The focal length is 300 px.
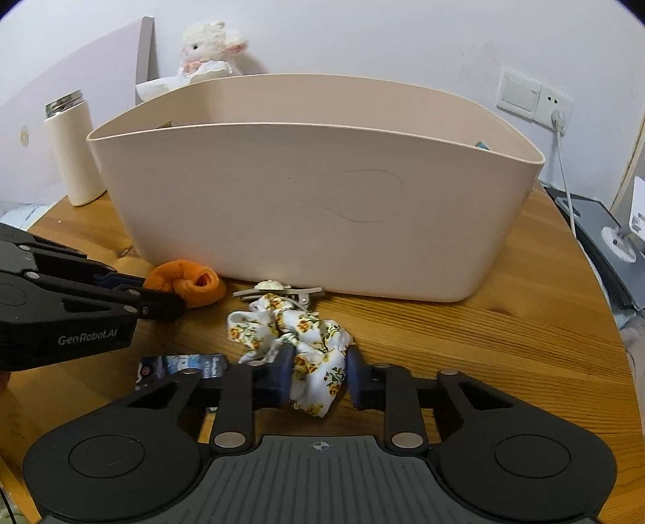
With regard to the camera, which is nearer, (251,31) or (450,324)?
(450,324)

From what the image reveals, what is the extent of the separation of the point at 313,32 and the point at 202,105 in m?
0.360

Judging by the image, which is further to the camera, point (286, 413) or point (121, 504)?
point (286, 413)

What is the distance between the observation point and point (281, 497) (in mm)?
42

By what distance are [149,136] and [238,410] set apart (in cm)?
13.5

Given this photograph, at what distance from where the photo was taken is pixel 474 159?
11.2 centimetres

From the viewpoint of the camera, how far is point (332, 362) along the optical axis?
0.432 feet

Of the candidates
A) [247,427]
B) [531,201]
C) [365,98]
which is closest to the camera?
[247,427]

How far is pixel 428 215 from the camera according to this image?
0.459 feet

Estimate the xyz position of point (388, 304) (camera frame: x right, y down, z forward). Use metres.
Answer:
(0.047, 0.015, 0.202)

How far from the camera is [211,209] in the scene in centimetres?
15.5

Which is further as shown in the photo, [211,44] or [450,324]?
[211,44]

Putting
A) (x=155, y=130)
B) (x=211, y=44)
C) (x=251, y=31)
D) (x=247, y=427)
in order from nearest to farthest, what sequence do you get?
(x=247, y=427) → (x=155, y=130) → (x=211, y=44) → (x=251, y=31)

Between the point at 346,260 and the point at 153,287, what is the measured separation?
12.1 cm

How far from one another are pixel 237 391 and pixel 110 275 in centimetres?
13.2

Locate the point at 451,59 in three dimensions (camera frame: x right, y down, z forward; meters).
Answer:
(0.249, -0.418, 0.410)

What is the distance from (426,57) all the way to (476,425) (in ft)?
1.994

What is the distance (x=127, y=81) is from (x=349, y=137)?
2.422 ft

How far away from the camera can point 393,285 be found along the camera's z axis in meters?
0.184

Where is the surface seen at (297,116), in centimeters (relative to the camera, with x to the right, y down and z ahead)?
(-2.4, -17.7, 28.7)

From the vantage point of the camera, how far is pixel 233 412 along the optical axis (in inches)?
2.66

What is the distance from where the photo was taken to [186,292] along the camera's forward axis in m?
0.174

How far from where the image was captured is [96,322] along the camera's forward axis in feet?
0.306
